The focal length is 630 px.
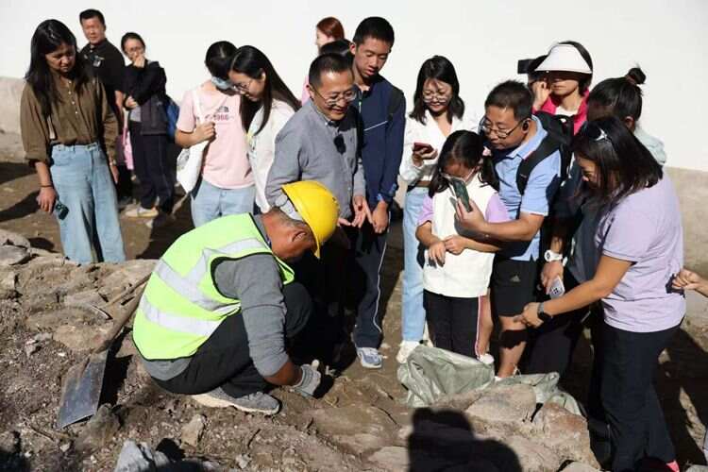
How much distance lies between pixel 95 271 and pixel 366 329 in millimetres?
1940

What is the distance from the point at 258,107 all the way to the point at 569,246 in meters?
1.89

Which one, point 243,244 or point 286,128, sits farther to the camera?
point 286,128

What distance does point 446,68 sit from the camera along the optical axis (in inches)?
133

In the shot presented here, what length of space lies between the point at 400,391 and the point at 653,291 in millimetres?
1607

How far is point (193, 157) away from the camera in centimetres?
393

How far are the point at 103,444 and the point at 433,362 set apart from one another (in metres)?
1.64

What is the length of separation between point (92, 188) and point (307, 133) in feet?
6.03

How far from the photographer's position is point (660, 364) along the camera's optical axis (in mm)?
4180

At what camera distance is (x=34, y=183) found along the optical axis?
7.53m

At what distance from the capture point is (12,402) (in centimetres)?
294

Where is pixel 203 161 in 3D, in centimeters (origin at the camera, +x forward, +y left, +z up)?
(399, 95, 47)

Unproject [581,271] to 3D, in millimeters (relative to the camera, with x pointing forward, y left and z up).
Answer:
(2816, -1017, -158)

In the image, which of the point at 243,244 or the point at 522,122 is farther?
the point at 522,122

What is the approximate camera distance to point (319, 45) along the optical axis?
4.48 metres

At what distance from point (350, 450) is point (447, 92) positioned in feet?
6.29

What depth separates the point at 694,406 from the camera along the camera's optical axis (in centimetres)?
375

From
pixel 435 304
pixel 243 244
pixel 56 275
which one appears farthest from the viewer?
pixel 56 275

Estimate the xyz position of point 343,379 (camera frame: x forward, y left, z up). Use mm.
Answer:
(3508, 60, -794)

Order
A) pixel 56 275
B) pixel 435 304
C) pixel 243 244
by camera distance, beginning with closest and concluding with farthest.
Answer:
pixel 243 244 → pixel 435 304 → pixel 56 275

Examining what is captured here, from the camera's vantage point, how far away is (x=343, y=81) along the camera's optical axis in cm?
305

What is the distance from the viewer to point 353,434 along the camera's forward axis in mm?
2912

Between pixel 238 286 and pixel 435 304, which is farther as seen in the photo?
pixel 435 304
